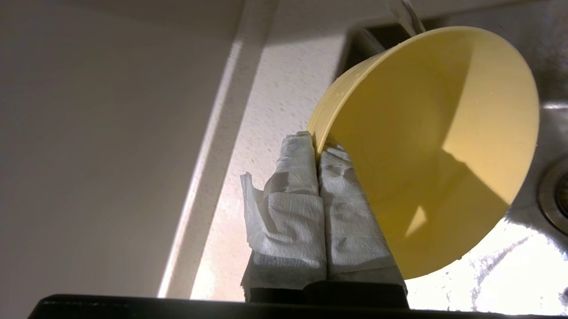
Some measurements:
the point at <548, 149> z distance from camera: 359 mm.
